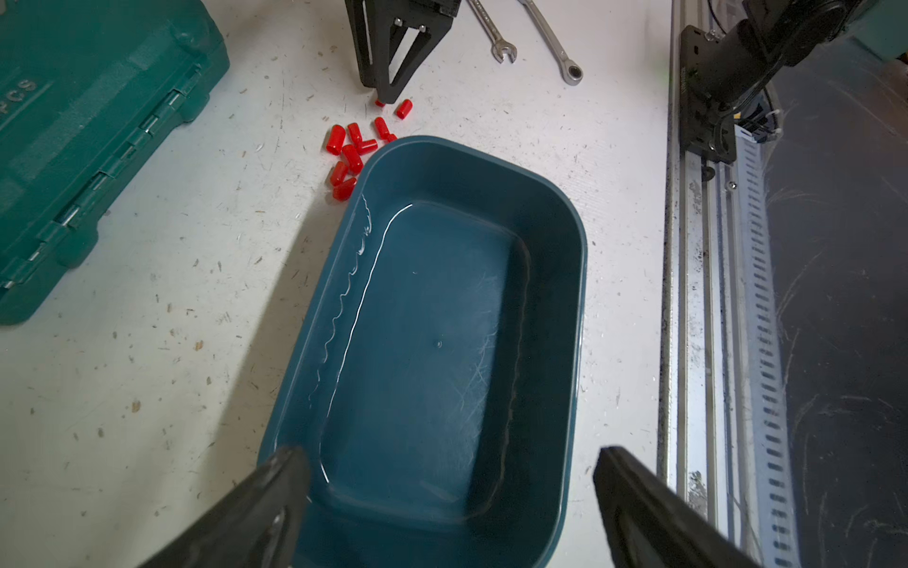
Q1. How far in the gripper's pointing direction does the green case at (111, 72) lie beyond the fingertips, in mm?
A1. 166

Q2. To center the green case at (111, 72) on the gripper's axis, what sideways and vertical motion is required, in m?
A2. 0.209 to the left; 0.109 up

